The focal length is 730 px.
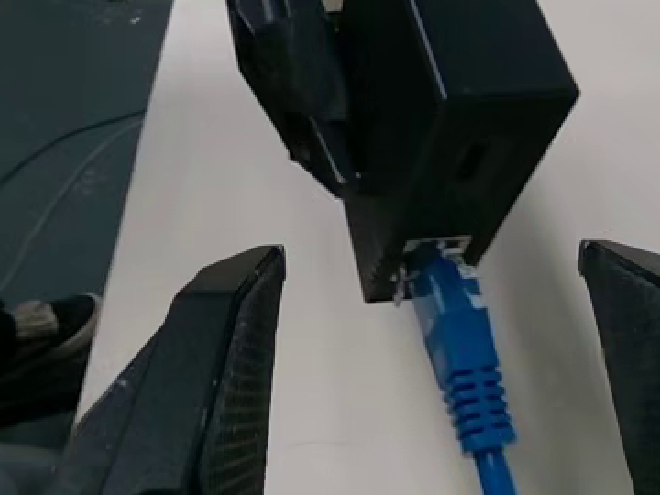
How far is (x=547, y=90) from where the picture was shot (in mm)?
91

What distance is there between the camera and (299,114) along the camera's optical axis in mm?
123

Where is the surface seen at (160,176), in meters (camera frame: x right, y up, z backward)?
(-0.076, 0.032, -0.331)

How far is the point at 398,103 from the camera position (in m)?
0.104

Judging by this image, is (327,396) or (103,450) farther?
(327,396)

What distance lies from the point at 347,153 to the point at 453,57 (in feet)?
0.109

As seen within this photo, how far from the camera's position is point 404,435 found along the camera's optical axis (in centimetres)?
22.8

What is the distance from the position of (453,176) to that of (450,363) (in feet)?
0.109

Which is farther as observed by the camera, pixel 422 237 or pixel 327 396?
pixel 327 396

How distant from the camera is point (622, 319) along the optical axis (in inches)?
3.46

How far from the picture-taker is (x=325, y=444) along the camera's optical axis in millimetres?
231

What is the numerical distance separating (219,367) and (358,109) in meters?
0.062

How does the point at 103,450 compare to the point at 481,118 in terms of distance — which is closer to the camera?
the point at 103,450

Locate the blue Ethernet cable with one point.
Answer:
(479, 395)

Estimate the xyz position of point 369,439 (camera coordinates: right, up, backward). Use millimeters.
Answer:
(13, -59, -229)

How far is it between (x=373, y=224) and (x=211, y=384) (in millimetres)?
60

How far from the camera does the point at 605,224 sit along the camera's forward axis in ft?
0.847

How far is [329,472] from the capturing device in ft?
0.741
